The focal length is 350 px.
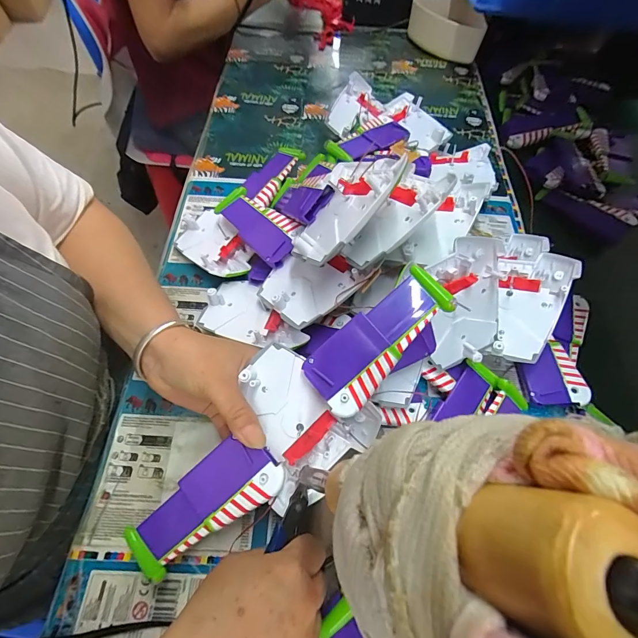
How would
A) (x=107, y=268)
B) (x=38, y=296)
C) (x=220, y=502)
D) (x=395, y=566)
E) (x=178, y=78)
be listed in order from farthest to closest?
(x=178, y=78) → (x=107, y=268) → (x=220, y=502) → (x=38, y=296) → (x=395, y=566)

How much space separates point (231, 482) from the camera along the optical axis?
253 mm

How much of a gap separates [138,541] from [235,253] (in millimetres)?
274

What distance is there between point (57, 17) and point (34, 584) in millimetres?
2472

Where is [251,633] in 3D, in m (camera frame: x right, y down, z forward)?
(-0.036, 0.169, 0.186)

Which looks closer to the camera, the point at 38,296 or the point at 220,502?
the point at 38,296

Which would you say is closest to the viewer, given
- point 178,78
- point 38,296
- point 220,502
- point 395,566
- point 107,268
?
point 395,566

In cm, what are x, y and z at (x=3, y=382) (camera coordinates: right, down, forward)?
(-18.6, 3.7, 20.4)

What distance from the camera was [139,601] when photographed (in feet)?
0.862

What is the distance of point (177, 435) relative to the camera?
320mm

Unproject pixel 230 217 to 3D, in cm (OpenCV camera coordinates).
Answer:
(-9.9, -11.3, 38.4)

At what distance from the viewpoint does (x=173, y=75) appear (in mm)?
695

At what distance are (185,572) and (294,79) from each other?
668 millimetres

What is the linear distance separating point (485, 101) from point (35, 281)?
0.654 m

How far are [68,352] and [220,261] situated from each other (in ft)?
0.604

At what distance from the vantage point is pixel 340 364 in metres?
0.258

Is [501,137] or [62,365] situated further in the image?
[501,137]

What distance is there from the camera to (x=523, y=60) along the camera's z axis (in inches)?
24.66

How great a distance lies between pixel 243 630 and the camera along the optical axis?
0.608ft

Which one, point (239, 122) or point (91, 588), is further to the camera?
point (239, 122)

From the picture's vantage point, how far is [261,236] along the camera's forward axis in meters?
0.359

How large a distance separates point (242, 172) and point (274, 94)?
17.9 centimetres

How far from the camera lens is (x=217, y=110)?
0.533m
